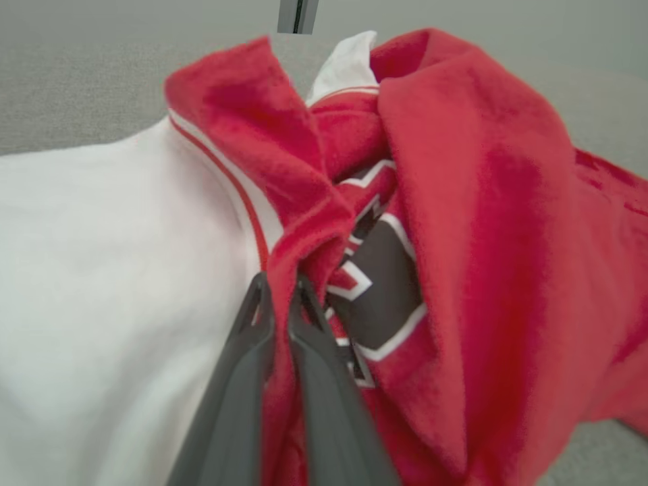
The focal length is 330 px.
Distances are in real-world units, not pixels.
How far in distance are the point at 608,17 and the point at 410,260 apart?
0.98 m

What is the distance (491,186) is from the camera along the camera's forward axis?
0.11m

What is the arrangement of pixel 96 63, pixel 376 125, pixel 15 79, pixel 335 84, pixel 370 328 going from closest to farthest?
pixel 370 328, pixel 376 125, pixel 335 84, pixel 15 79, pixel 96 63

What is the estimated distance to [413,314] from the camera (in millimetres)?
93

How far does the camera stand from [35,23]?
0.46 metres

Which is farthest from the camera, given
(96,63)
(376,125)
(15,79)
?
(96,63)

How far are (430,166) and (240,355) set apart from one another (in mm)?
76

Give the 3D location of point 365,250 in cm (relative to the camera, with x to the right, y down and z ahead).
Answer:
(1.2, 0.2, 9.6)

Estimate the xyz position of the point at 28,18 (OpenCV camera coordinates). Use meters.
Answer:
(-0.448, -0.346, 0.453)

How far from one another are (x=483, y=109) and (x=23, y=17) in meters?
0.68

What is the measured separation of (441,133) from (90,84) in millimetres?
198

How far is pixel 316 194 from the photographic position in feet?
0.33

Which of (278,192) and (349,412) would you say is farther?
(278,192)

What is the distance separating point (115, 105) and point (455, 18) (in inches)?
27.53

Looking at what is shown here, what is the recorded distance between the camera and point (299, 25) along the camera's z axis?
603 mm

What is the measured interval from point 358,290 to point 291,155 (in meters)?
0.05

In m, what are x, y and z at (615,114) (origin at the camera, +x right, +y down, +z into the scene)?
(0.259, -0.115, 0.315)

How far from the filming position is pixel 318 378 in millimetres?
66

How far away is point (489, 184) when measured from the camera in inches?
4.32

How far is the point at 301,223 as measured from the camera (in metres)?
0.10

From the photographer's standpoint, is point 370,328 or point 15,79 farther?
point 15,79

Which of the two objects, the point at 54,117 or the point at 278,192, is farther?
the point at 54,117

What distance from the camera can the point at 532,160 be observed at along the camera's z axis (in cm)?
11.1
